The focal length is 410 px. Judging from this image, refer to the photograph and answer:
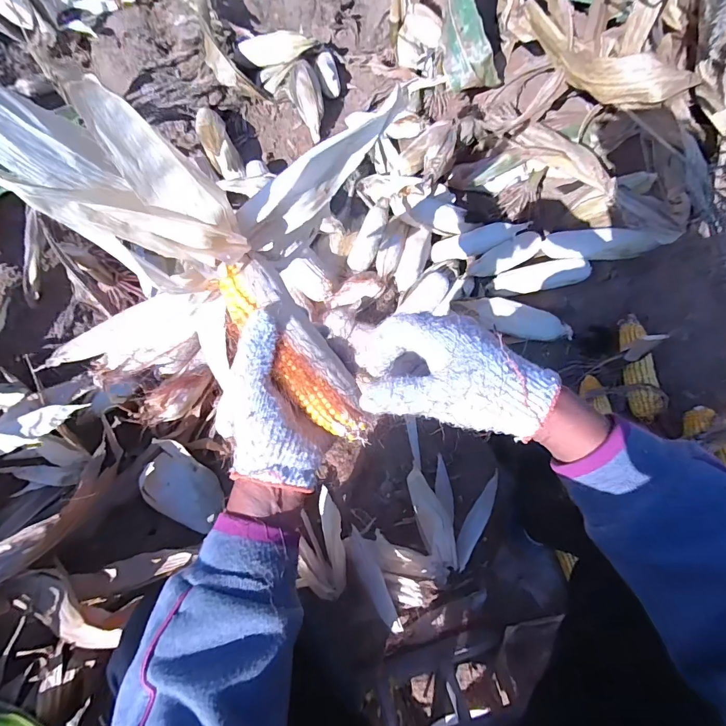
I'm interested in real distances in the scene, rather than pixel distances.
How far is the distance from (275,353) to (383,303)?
59.4 centimetres

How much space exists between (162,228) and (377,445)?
57.3 cm

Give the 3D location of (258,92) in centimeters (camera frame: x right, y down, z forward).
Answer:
(-27.0, -69.7, 104.6)

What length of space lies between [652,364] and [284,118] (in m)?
1.015

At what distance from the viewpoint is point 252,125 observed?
1040 millimetres

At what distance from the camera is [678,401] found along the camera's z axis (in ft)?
2.331

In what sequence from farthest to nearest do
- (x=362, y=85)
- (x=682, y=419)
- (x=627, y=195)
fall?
(x=362, y=85), (x=682, y=419), (x=627, y=195)

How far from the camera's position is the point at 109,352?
0.391 metres

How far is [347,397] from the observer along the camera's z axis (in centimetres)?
31.0

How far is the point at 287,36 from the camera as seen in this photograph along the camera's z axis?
101.7 cm

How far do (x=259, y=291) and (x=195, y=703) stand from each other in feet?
0.865

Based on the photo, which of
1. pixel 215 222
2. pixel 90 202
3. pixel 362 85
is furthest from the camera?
pixel 362 85

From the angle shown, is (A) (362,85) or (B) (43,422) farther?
(A) (362,85)

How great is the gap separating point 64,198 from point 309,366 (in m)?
0.176

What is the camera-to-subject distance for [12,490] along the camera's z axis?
2.220 ft

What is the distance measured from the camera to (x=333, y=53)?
1.111 m

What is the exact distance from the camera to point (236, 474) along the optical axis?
29.9cm

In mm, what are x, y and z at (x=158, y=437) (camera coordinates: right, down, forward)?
(-368, 134, 730)

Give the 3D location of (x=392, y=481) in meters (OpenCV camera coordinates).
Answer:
(0.054, 0.218, 0.746)

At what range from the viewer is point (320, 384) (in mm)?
305

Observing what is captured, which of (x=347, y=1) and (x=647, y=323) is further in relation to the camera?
(x=347, y=1)

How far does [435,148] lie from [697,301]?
1.891 feet
